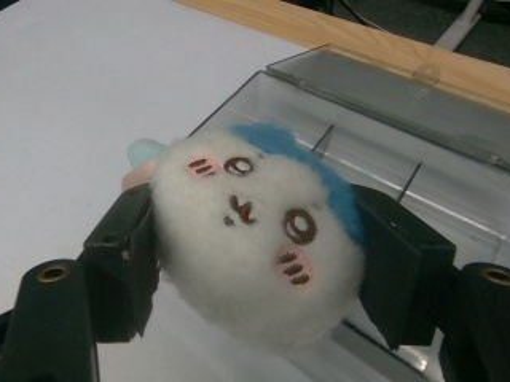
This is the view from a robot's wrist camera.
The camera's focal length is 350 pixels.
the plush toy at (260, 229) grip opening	4.5cm
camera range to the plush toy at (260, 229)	6.9cm
